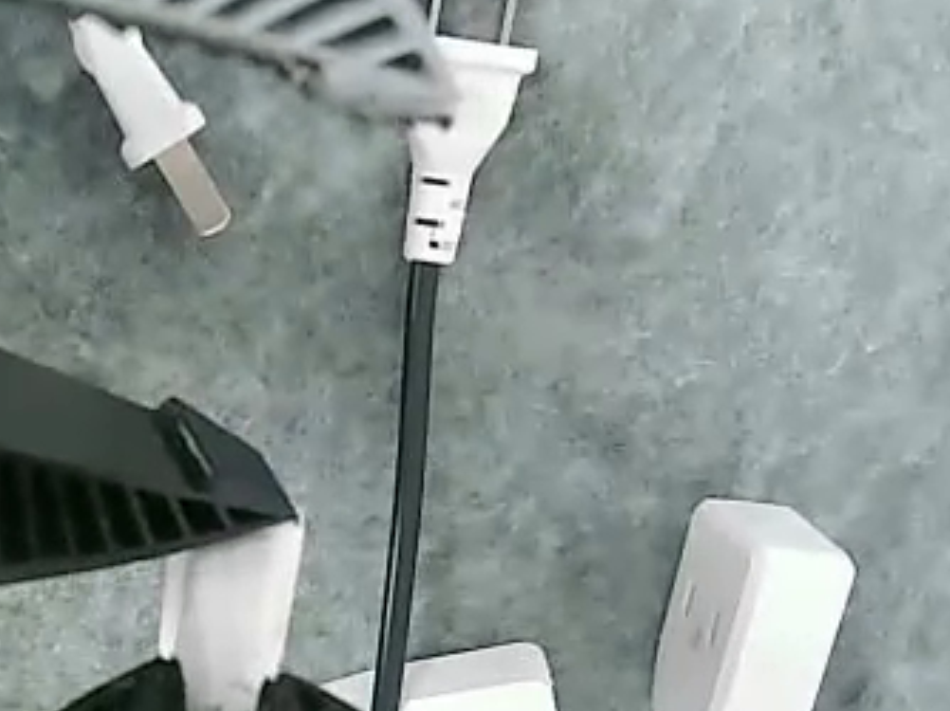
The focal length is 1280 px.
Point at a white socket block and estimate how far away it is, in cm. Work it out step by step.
Position in the image: (752, 629)
Endpoints: (661, 630), (823, 671)
Apparent size = sqrt((823 - 661)^2 + (671 - 630)^2) = 167 px
Real size ≈ 3.2 cm
Depth = focal length * real size / apparent size = 1280 * 3.2 / 167 = 24.5 cm
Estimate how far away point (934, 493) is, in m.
0.259
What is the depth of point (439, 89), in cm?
11.1
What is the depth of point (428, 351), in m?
0.231
